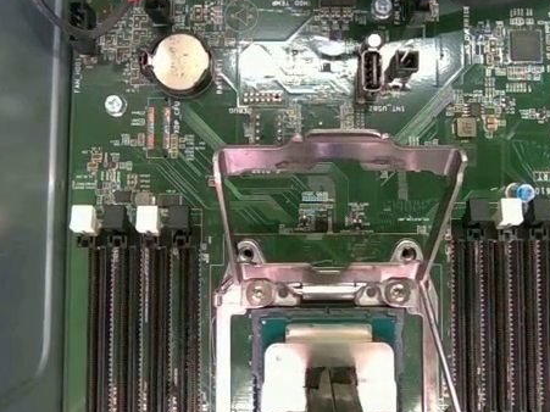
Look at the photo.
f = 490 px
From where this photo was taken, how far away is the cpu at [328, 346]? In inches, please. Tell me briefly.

Roughly 6.3 inches.

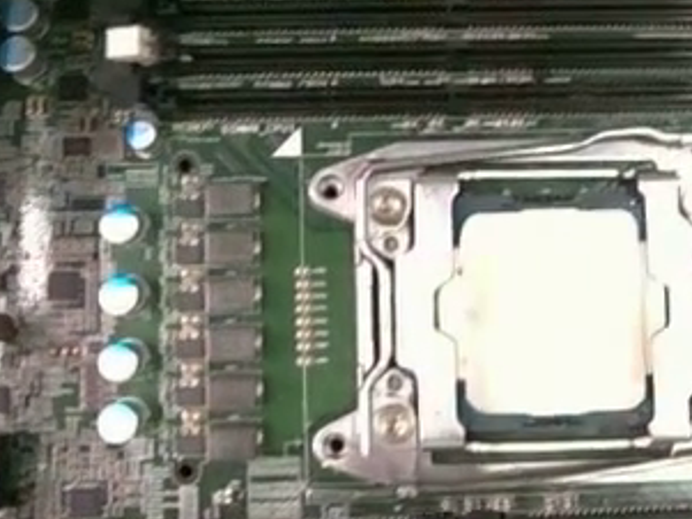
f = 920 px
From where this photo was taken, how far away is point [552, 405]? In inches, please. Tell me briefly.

Roughly 7.7 inches.

